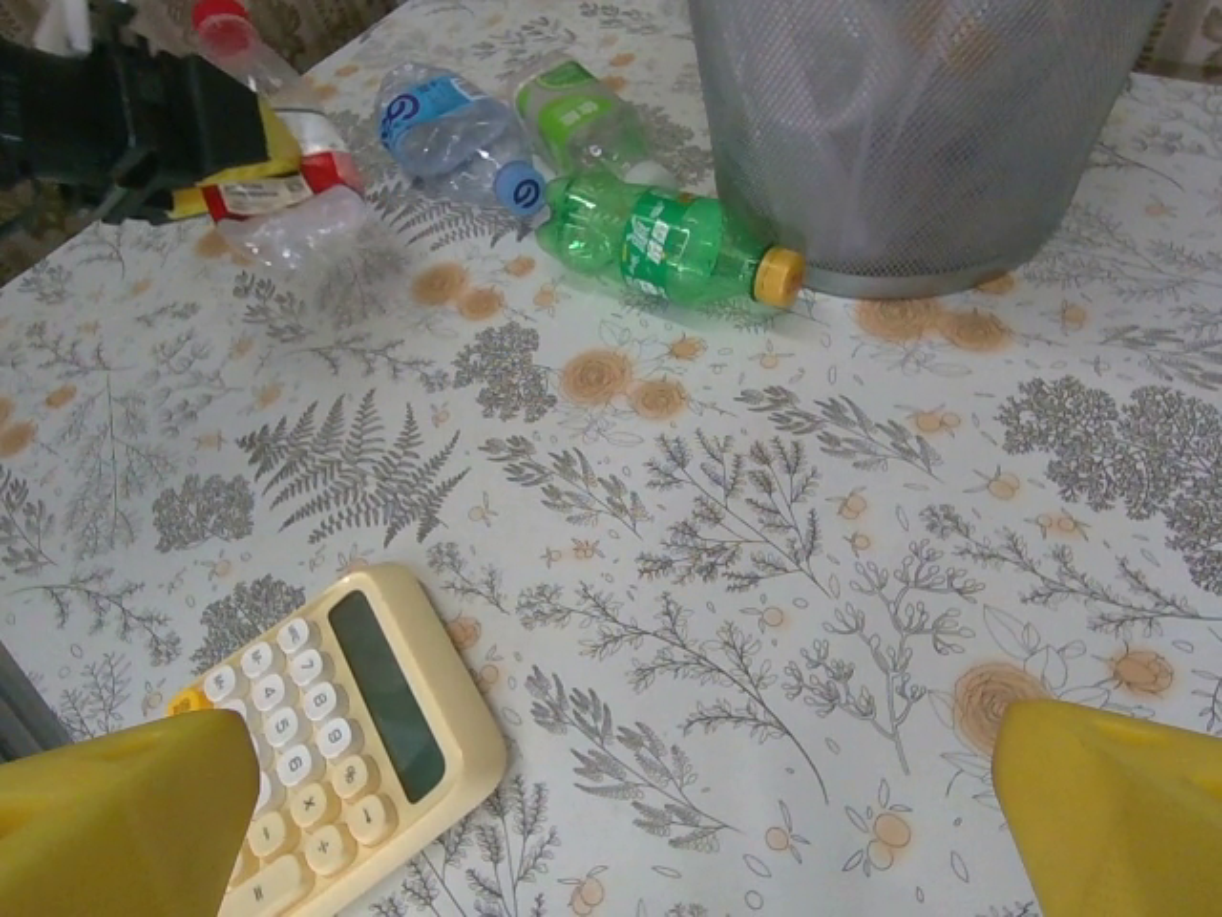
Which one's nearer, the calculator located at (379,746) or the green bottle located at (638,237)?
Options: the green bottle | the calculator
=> the calculator
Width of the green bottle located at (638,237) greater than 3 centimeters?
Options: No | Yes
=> Yes
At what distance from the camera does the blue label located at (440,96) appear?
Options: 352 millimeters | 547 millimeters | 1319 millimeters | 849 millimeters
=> 547 millimeters
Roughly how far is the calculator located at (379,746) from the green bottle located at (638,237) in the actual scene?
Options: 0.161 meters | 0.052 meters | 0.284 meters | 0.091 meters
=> 0.284 meters
